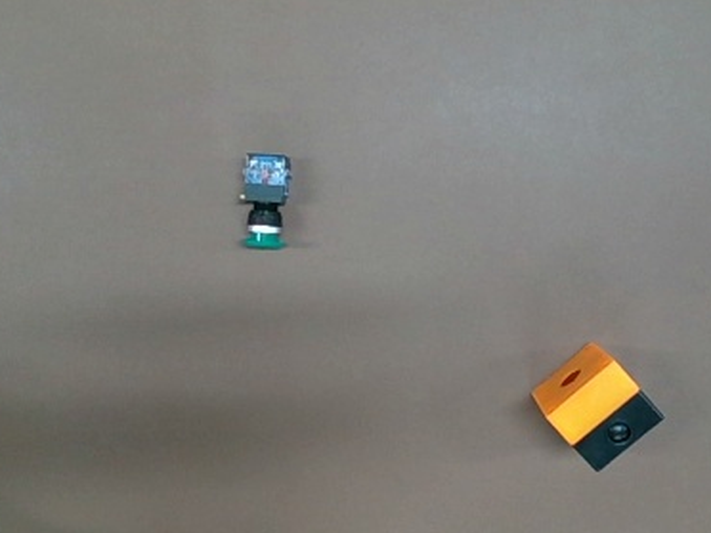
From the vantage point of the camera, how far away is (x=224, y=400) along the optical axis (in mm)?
680

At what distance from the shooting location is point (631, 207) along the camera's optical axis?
63.6 centimetres

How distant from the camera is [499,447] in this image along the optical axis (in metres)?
0.668

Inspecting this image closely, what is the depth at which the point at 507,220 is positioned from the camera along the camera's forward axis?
64.4 cm

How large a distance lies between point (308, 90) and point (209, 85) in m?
0.086

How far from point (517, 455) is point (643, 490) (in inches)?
4.80

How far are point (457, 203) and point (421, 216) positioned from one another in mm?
33

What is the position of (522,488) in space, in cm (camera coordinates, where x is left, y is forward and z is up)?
(-15.6, 67.1, -20.6)

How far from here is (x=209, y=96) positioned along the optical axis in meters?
0.650

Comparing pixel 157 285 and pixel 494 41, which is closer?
pixel 494 41

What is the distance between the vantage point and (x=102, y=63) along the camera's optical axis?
2.140 feet

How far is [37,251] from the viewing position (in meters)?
0.675

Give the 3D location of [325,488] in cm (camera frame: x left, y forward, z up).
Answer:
(2.8, 68.3, -20.8)

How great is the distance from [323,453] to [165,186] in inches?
11.06

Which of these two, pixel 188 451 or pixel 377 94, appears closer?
pixel 377 94

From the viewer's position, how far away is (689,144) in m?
0.626

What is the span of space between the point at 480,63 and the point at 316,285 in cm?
23.5

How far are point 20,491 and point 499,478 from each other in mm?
459

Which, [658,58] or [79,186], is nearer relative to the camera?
[658,58]

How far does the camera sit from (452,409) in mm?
667

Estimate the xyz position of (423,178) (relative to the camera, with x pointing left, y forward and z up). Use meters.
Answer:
(-0.059, 0.645, 0.075)
